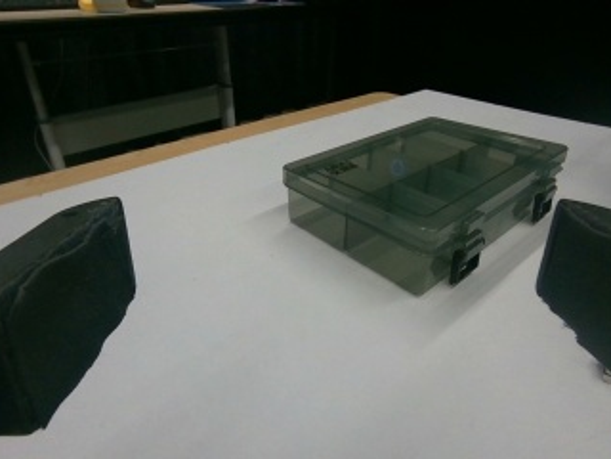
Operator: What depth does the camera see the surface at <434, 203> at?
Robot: Measured from the camera, the surface at <434, 203> is 27.4 cm away.
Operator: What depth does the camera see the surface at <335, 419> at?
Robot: Measured from the camera, the surface at <335, 419> is 18.6 cm away.
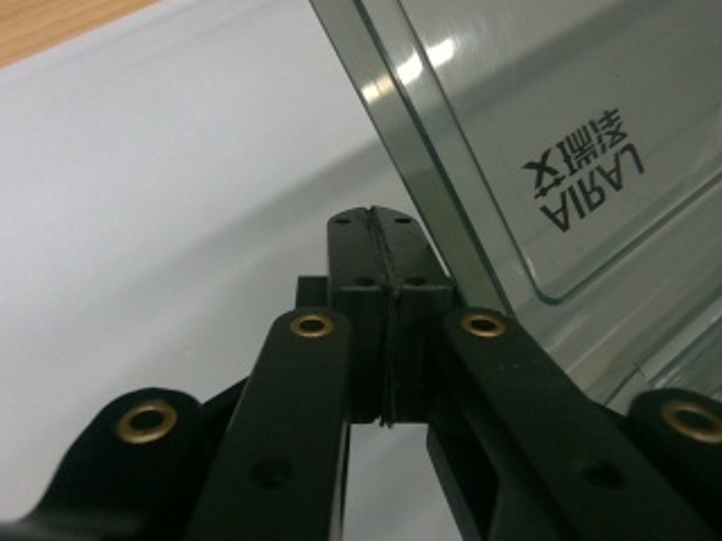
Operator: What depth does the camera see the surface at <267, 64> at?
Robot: Measured from the camera, the surface at <267, 64> is 16.2 cm away.
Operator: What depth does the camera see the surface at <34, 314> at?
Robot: Measured from the camera, the surface at <34, 314> is 12.1 cm away.
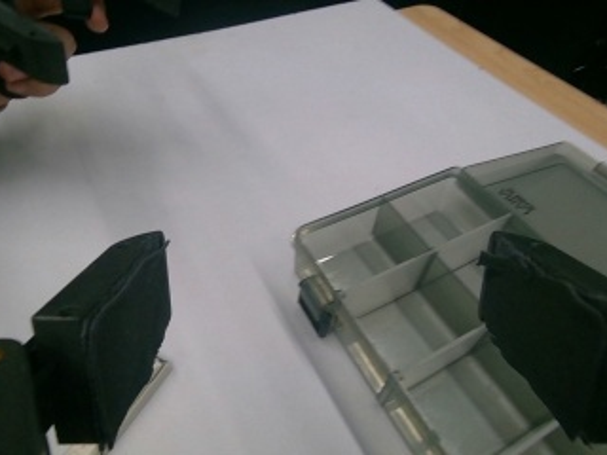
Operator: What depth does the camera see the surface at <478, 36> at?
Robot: Measured from the camera, the surface at <478, 36> is 54.6 cm away.
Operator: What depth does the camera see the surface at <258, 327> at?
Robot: Measured from the camera, the surface at <258, 327> is 24.4 cm away.
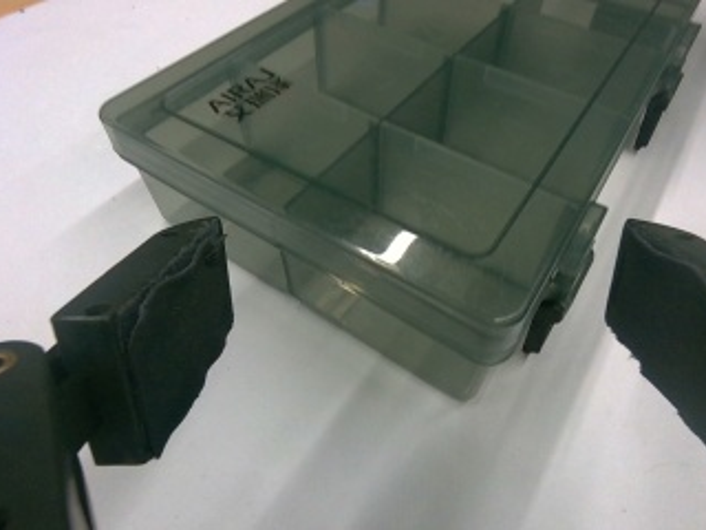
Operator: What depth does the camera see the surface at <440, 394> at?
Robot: Measured from the camera, the surface at <440, 394> is 13.8 cm away.
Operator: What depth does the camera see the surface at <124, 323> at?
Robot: Measured from the camera, the surface at <124, 323> is 6.8 cm away.
